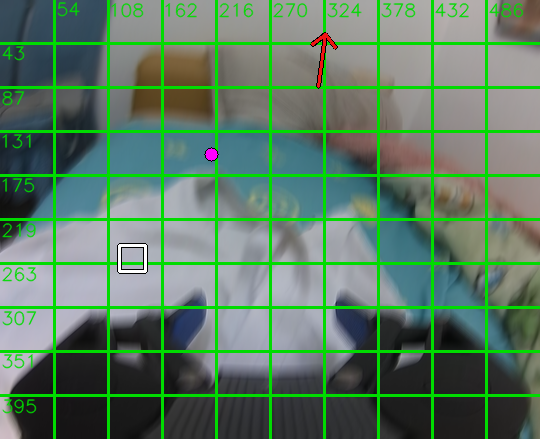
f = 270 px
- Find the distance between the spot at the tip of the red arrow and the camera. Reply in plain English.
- Estimated at 29.9 inches.
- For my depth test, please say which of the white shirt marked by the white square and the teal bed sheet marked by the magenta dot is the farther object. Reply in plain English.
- I think the teal bed sheet.
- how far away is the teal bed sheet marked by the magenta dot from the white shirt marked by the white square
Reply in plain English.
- I get 12.1 inches.
